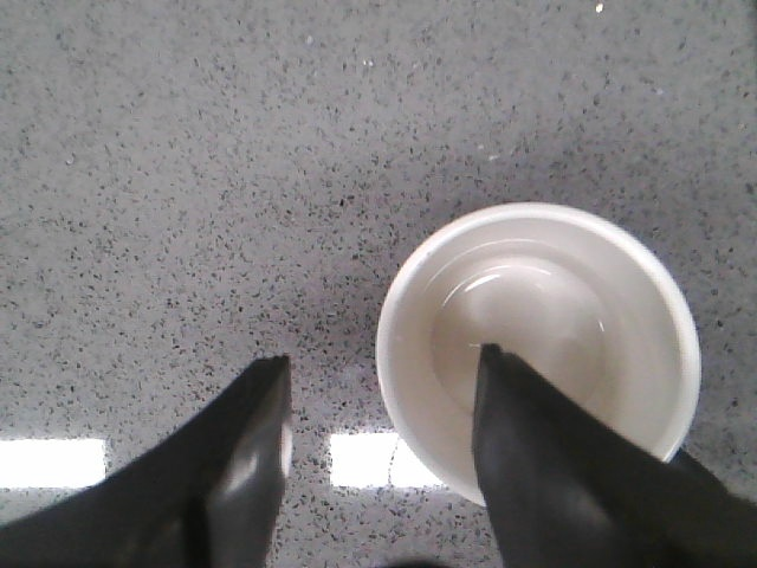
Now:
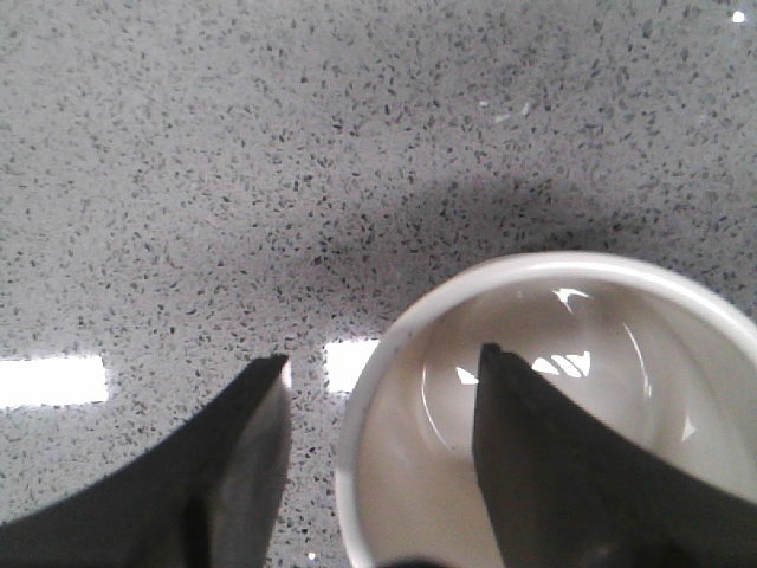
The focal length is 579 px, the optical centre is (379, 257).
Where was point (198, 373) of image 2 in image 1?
[258, 343]
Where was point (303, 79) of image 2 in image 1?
[351, 128]
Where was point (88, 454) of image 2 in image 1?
[163, 410]
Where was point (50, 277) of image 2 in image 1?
[148, 269]
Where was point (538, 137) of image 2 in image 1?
[521, 169]
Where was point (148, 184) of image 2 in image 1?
[231, 200]
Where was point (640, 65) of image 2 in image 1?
[592, 121]
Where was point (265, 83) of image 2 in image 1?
[323, 130]
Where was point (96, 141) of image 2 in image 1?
[195, 169]
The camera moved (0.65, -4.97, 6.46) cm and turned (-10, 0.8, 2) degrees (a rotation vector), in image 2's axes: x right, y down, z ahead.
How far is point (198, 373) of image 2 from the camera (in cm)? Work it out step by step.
In image 1: (258, 343)
Lens distortion: small
With the camera's turn undone = (258, 343) rotated by (10, -0.8, -2) degrees = (252, 246)
Disparity in y = 246 - 373 = -127 px
Pixels from centre = 246 - 257 = -11 px
Depth = (focal length * move down - pixels from centre * move ahead) / disparity = (579 * (-4.97) - (-11) * 6.46) / (-127) = (-2877.63 - (-71.06)) / (-127) = -2806.57 / (-127) = 22.1 cm
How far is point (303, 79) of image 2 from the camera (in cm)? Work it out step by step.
In image 1: (351, 128)
Lens distortion: small
With the camera's turn undone = (351, 128) rotated by (10, -0.8, -2) degrees = (334, 18)
Disparity in y = 18 - 79 = -61 px
Pixels from centre = 18 - 257 = -239 px
Depth = (focal length * move down - pixels from centre * move ahead) / disparity = (579 * (-4.97) - (-239) * 6.46) / (-61) = (-2877.63 - (-1543.94)) / (-61) = -1333.69 / (-61) = 21.9 cm
